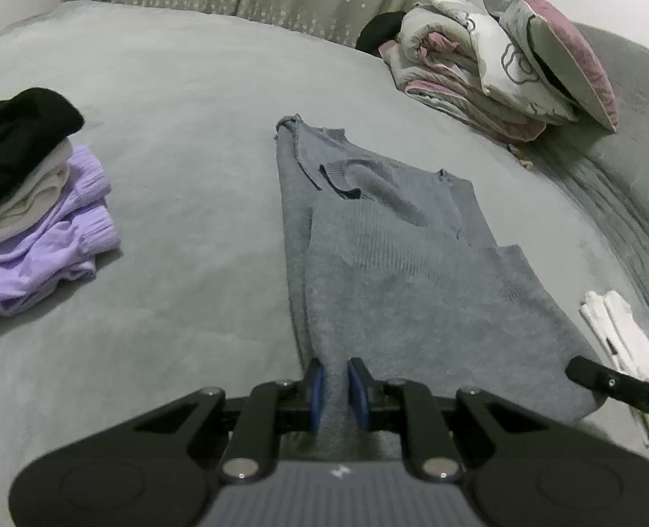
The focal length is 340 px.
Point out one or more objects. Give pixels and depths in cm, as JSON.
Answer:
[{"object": "grey sweater", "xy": [405, 266], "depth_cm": 24.1}, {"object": "grey bed", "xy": [188, 112], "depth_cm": 35.1}, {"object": "pillow", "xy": [505, 76], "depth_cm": 71.9}]

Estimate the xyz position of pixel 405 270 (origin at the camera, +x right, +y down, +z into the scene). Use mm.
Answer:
(58, 4, 239)

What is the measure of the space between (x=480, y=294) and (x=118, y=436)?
255mm

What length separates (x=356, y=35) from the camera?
1981 mm

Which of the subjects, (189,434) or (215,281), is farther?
(215,281)

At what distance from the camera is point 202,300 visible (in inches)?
7.42

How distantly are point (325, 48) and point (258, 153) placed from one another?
0.936 metres

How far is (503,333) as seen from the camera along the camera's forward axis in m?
0.221

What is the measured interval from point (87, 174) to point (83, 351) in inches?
4.31

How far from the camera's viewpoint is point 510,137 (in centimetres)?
87.6

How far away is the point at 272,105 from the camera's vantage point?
44.2cm

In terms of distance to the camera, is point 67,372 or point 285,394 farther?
point 67,372

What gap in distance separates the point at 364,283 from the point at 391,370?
6.2 cm

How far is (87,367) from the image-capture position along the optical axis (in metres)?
0.134

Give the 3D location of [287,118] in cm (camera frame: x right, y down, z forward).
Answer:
(-4.3, -16.5, 35.7)

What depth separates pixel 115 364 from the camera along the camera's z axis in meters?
0.142

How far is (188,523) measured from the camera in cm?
3.9

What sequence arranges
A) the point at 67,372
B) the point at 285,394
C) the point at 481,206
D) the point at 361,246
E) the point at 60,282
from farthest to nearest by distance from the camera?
the point at 481,206, the point at 361,246, the point at 60,282, the point at 67,372, the point at 285,394
